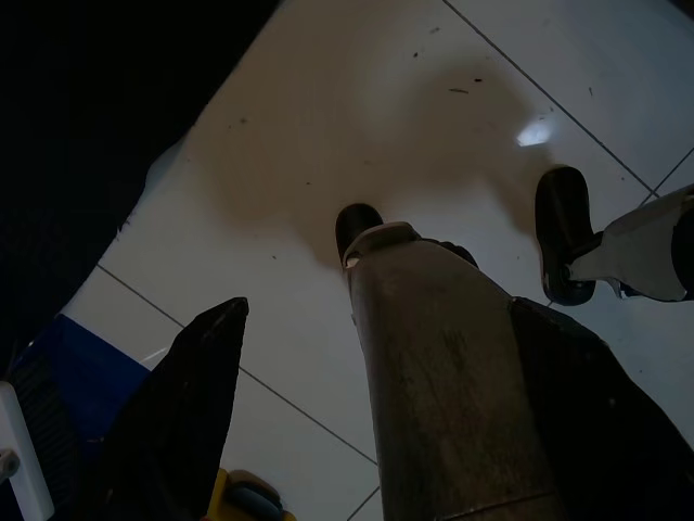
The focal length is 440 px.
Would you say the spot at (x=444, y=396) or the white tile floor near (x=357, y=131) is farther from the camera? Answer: The white tile floor near (x=357, y=131), by depth.
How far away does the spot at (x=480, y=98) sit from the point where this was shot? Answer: 53.2 centimeters or so.
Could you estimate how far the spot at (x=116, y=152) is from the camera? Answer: Close to 51.7 centimeters.
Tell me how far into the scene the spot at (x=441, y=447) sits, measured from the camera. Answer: Its depth is about 10.0 centimeters.
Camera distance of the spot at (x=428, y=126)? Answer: Roughly 53.8 centimeters from the viewpoint.
